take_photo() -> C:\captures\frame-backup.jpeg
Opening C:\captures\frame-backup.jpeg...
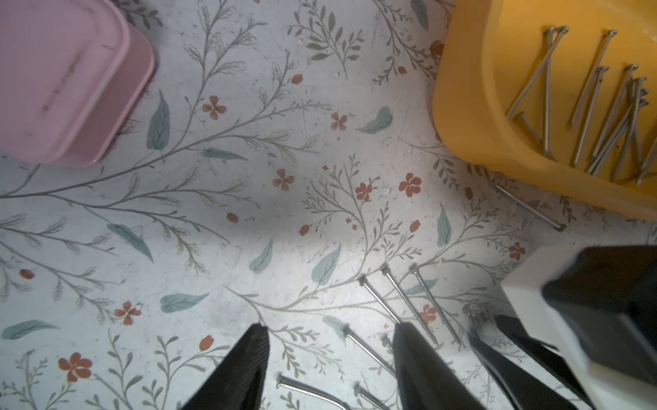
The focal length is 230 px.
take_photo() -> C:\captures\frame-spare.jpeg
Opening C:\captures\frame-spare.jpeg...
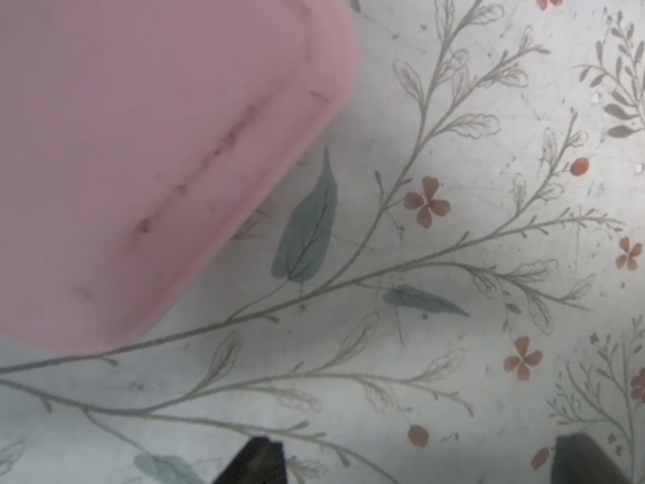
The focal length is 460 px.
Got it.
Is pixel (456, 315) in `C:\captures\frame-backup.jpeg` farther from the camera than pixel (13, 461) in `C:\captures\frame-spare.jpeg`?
Yes.
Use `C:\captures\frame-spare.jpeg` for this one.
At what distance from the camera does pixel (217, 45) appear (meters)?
0.091 meters.
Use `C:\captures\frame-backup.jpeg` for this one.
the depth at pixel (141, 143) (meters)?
0.147 meters.
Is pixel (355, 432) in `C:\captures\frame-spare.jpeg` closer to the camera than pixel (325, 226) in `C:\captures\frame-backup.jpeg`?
Yes.
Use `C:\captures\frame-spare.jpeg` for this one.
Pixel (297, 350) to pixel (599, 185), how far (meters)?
0.113 meters.
